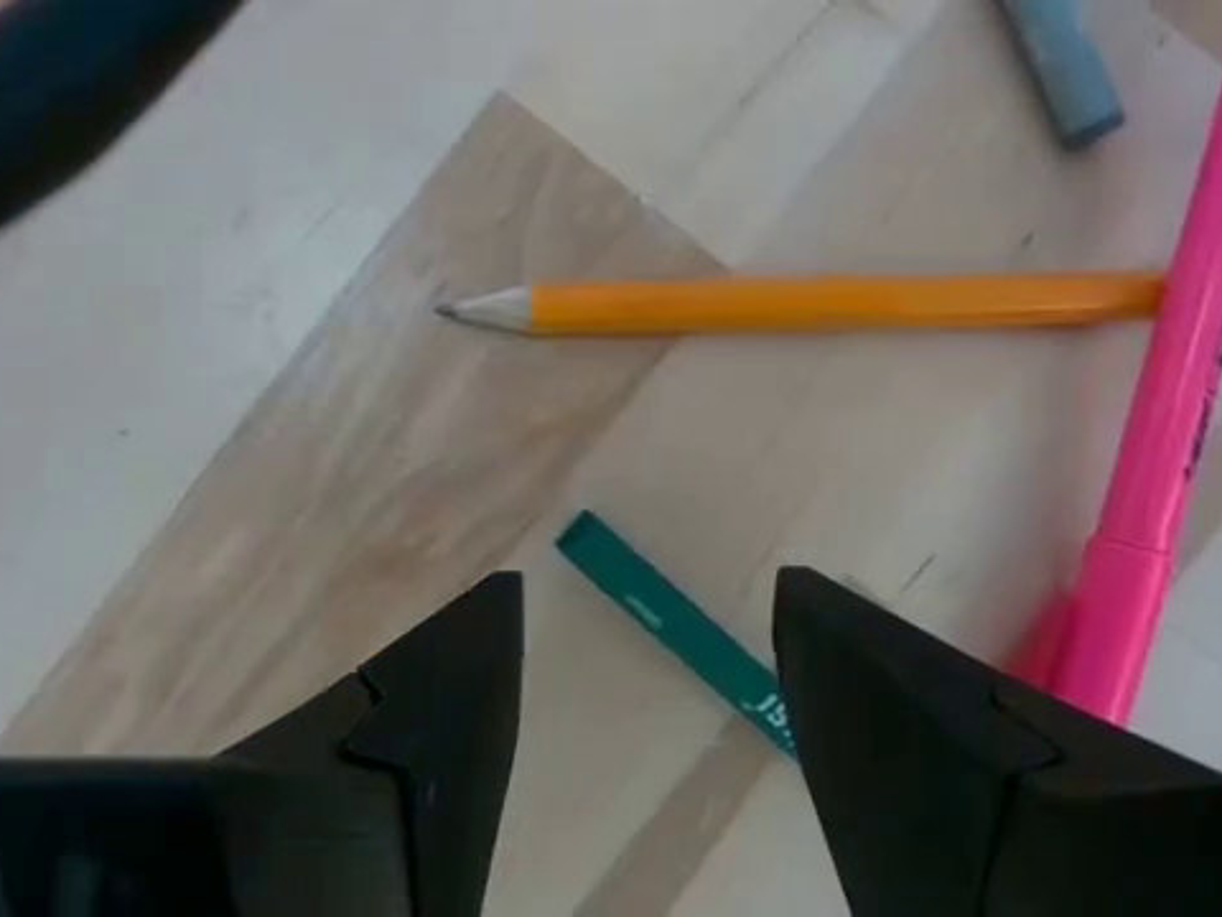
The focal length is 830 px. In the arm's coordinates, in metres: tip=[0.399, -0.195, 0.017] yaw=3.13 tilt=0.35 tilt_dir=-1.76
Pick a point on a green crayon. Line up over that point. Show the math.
Green crayon: at (675, 640)
Going straight down, the gripper lands at: (638, 592)
Gap right in the picture ≈ 0.005 m
Gap up in the picture ≈ -0.007 m
Picture right, in the arm's axes = (cos(yaw), sin(yaw)) = (cos(3.13), sin(3.13)) = (-1.000, 0.012)
Picture up, in the arm's axes = (-sin(yaw), cos(yaw)) = (-0.012, -1.000)
Move = gap right × picture right + gap up × picture up = 0.005 × (-1.000, 0.012) + (-0.007) × (-0.012, -1.000) = (-0.005, 0.007) m
Target = tip + move = (0.399, -0.195) + (-0.005, 0.007) = (0.394, -0.188) m
Length of the move = √((-0.005)² + 0.007²) = 0.009 m
Lined up to begin with (within 0.02 m)? 0.009 < 0.02, so yes
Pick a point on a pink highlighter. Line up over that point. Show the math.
Pink highlighter: at (1172, 383)
Going straight down, the gripper lands at: (638, 592)
Gap right in the picture ≈ 0.075 m
Gap up in the picture ≈ 0.031 m
Picture right, in the arm's axes = (cos(yaw), sin(yaw)) = (cos(3.13), sin(3.13)) = (-1.000, 0.012)
Picture up, in the arm's axes = (-sin(yaw), cos(yaw)) = (-0.012, -1.000)
Move = gap right × picture right + gap up × picture up = 0.075 × (-1.000, 0.012) + 0.031 × (-0.012, -1.000) = (-0.075, -0.030) m
Target = tip + move = (0.399, -0.195) + (-0.075, -0.030) = (0.324, -0.225) m
Length of the move = √((-0.075)² + (-0.030)²) = 0.081 m
Lined up to begin with (within 0.02 m)? 0.081 ≥ 0.02, so no
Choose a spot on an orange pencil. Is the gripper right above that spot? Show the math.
Orange pencil: at (879, 304)
Going straight down, the gripper lands at: (638, 592)
Gap right in the picture ≈ 0.036 m
Gap up in the picture ≈ 0.044 m
Picture right, in the arm's axes = (cos(yaw), sin(yaw)) = (cos(3.13), sin(3.13)) = (-1.000, 0.012)
Picture up, in the arm's axes = (-sin(yaw), cos(yaw)) = (-0.012, -1.000)
Move = gap right × picture right + gap up × picture up = 0.036 × (-1.000, 0.012) + 0.044 × (-0.012, -1.000) = (-0.037, -0.044) m
Target = tip + move = (0.399, -0.195) + (-0.037, -0.044) = (0.362, -0.239) m
Length of the move = √((-0.037)² + (-0.044)²) = 0.057 m
Lined up (within 0.02 m)? 0.057 ≥ 0.02, so no
